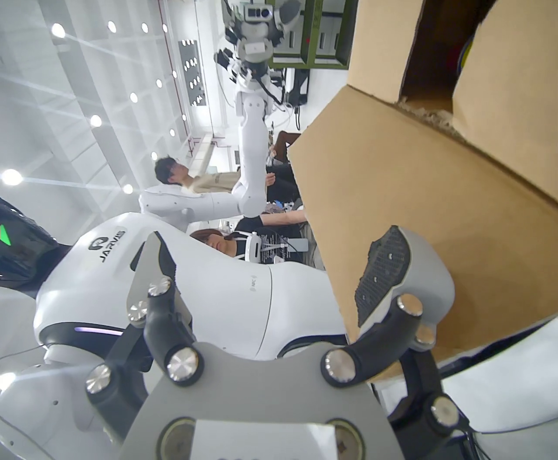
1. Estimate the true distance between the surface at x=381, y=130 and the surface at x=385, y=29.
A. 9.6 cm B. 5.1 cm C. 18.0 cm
A
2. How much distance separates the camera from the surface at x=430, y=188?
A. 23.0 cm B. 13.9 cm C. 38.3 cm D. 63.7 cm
B
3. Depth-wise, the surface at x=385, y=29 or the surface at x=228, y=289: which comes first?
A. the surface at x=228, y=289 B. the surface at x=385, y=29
B
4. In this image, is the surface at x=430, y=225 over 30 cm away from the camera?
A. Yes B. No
B
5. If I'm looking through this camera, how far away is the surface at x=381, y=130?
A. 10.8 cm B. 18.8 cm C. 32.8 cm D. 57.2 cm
B
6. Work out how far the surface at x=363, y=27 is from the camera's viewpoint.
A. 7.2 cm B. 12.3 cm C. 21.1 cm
C
